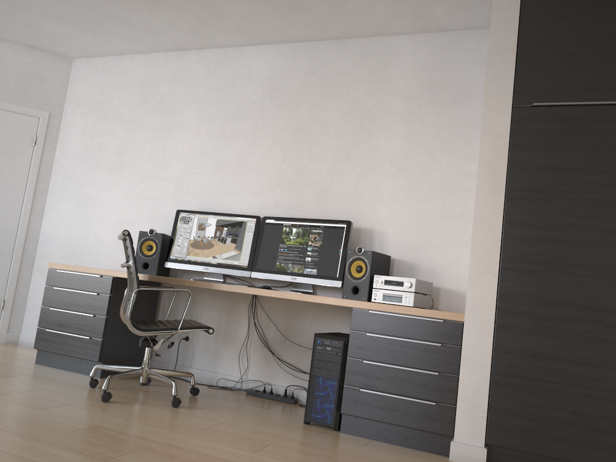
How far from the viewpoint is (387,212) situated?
3703mm

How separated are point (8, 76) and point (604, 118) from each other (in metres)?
4.83

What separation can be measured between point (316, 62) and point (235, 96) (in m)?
0.72

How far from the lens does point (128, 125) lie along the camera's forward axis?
15.4ft

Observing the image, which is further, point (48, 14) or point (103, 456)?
point (48, 14)

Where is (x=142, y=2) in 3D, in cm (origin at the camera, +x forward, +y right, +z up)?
(389, -120, 167)

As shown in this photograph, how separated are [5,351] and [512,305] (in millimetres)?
3866

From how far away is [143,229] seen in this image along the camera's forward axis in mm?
4457

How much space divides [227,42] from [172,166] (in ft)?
3.66

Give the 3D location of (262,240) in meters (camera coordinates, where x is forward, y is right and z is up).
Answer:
(3.90, -0.33, -0.07)

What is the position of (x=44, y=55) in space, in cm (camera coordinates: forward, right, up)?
(500, -247, 164)

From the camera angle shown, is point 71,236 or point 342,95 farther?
point 71,236

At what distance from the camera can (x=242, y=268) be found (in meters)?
3.89

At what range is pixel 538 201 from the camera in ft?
9.16

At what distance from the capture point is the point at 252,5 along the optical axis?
374 cm

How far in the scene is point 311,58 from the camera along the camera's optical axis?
4.13 metres

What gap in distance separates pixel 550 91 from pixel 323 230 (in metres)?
1.64

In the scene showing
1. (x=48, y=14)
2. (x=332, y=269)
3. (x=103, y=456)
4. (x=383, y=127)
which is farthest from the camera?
(x=48, y=14)

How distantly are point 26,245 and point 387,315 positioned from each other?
3536 mm

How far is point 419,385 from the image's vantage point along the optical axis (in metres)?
2.86

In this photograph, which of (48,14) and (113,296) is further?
(48,14)

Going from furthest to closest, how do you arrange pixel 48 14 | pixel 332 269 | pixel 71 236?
1. pixel 71 236
2. pixel 48 14
3. pixel 332 269

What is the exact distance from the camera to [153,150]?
4552 mm
